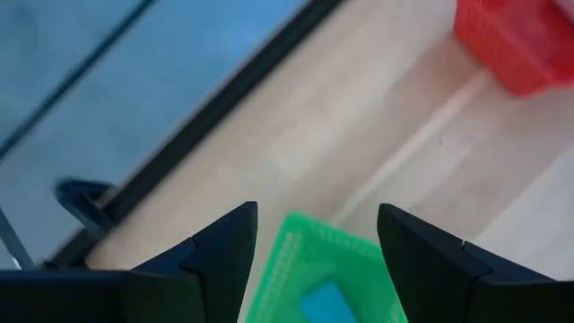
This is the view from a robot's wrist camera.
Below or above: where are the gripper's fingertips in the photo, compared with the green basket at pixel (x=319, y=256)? Above.
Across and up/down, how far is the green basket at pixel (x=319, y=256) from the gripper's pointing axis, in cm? Right by 1.6 cm, down by 10.9 cm.
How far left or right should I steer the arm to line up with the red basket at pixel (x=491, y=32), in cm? Right by 14.6 cm.
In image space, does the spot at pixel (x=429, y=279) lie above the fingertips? Nope.
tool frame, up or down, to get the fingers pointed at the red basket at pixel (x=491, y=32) Up.
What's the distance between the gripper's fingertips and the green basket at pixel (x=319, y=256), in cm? ~16.2 cm.
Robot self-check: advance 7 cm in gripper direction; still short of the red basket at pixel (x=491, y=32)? Yep.
